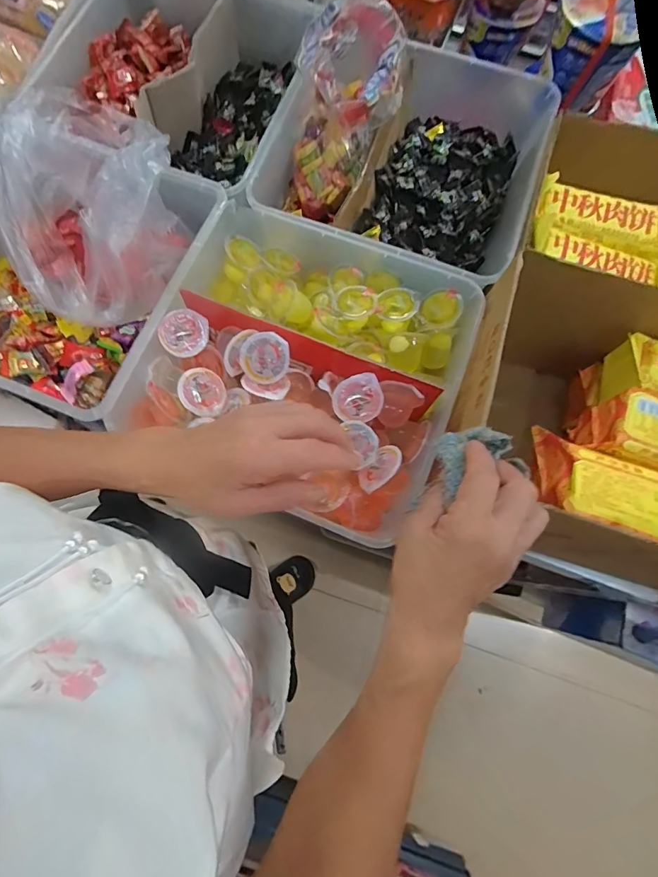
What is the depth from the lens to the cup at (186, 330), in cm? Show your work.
Edge pixels: (157, 333), (209, 333)
True size across the view ~ 5.5 cm
Size in the image = 209 - 157 = 52 px
Focal length ~ 420 px
Depth = focal length * true size / size in the image = 420 * 5.5 / 52 = 44.4 cm
